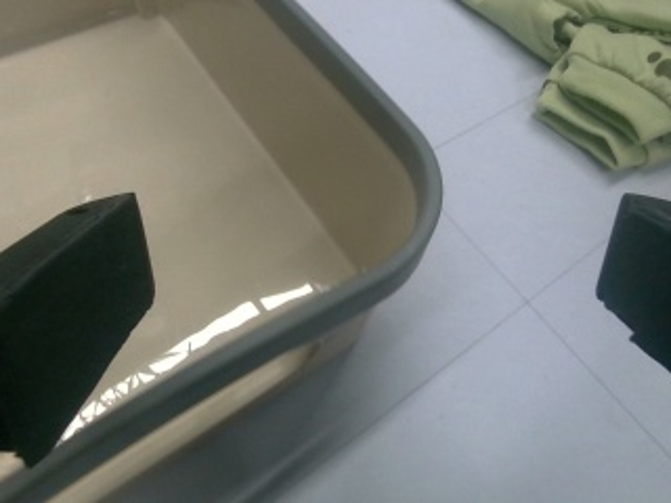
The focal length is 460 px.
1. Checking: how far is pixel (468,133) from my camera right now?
It's about 0.253 m away.
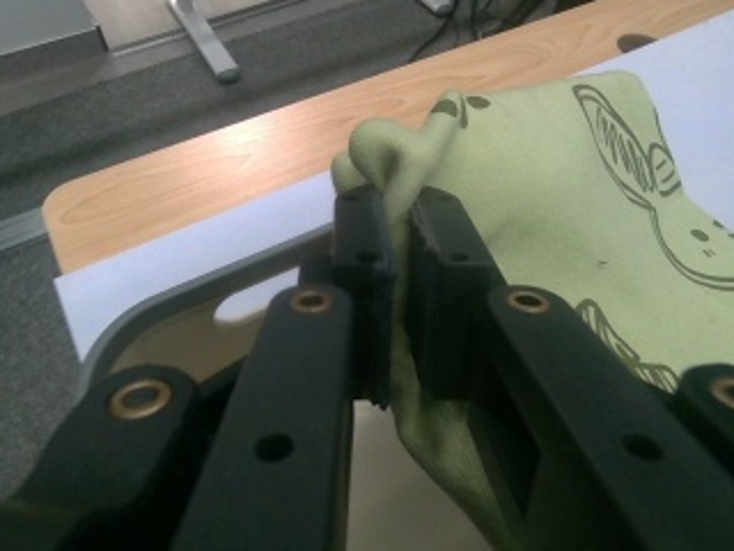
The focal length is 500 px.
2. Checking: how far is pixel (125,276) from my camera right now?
It's about 0.290 m away.
